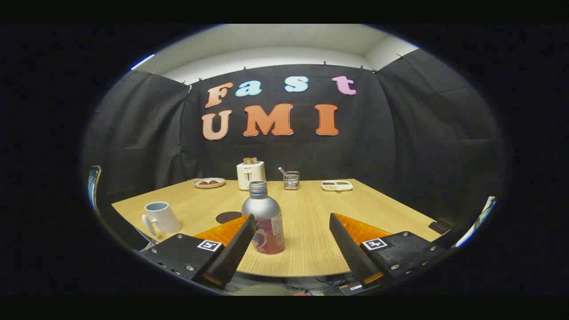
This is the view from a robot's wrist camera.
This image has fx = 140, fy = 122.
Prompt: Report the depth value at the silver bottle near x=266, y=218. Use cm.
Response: approx. 21.1 centimetres

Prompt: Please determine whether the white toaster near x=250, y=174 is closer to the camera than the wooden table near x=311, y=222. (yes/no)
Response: no

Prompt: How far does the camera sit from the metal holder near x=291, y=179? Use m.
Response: approx. 0.697 metres

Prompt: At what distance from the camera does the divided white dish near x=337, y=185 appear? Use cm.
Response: approx. 68.6 centimetres

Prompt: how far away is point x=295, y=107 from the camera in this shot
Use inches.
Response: approx. 37.1 inches

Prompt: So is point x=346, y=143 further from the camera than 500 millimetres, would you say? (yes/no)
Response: yes

